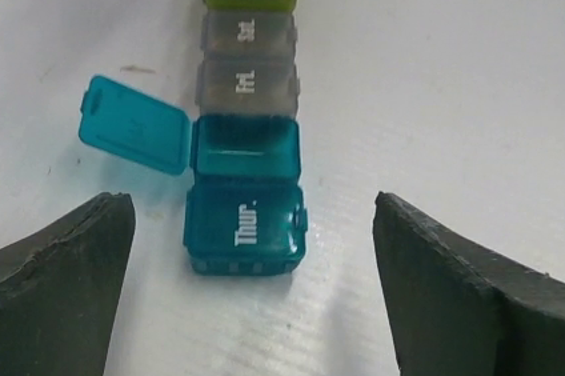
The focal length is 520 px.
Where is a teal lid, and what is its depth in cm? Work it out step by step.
Location: (125, 123)
Edge pixels: (82, 106), (189, 145)
Size in the image = √((189 - 82)² + (145 - 106)²) = 114 px
True size ≈ 4.0 cm
Distance = focal length · true size / size in the image = 520 · 4.0 / 114 = 18.2 cm
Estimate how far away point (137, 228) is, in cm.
19.5
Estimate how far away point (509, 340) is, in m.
0.070
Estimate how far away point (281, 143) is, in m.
0.194
